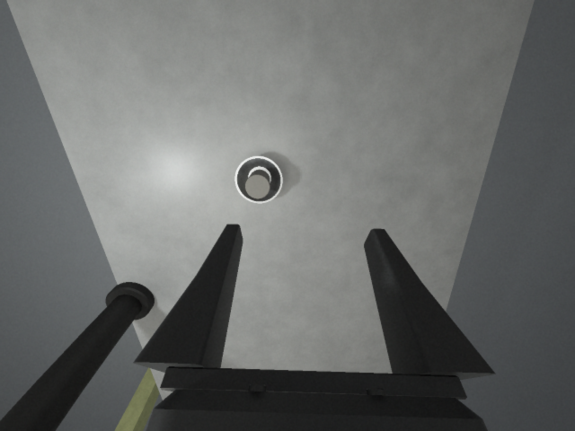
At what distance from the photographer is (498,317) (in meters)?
1.488

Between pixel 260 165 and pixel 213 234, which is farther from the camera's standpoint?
pixel 213 234

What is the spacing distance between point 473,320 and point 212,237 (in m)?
1.936

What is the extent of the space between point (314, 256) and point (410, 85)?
0.363 metres

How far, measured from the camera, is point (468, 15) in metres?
0.331

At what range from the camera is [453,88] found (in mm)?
366

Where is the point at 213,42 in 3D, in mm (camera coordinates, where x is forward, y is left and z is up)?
(320, 113, 264)

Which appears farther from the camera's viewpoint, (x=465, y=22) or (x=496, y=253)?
(x=496, y=253)

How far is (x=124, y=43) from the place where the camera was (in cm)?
31.3

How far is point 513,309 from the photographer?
1471mm

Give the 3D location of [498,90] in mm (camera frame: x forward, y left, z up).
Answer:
(372, -374, 223)

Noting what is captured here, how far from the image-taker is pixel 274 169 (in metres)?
0.376

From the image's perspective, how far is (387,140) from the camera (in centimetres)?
38.8

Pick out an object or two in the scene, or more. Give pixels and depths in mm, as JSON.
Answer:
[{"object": "bowl", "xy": [259, 165], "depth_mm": 382}, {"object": "cylinder", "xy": [258, 184], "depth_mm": 333}]

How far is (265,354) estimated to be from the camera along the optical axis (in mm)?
555

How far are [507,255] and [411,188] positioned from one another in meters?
1.454

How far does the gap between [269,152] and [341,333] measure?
490 millimetres

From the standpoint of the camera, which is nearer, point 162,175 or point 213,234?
point 162,175
